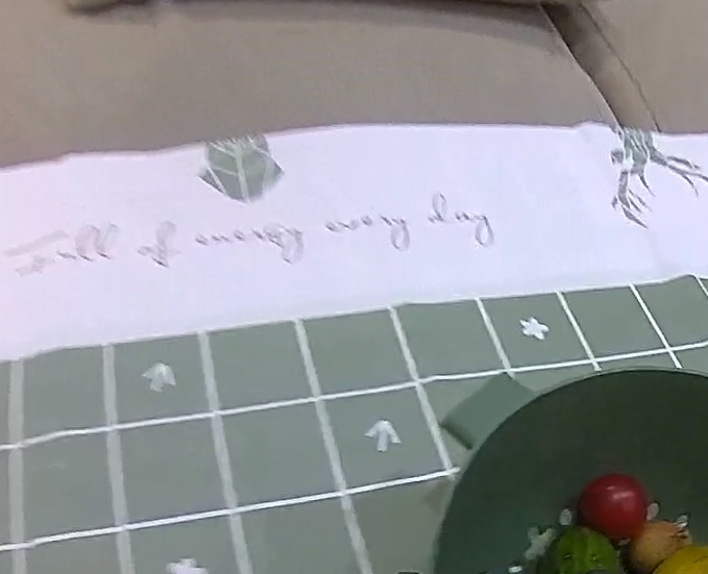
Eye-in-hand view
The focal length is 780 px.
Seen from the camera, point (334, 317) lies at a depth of 38.3 cm.
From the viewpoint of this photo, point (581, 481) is 29.3 cm away.
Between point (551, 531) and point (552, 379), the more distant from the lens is point (552, 379).
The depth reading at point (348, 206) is 43.9 cm.
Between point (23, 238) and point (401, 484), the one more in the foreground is point (401, 484).
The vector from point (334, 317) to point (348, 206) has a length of 8.3 cm.
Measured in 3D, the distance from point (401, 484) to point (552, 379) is 9.7 cm.
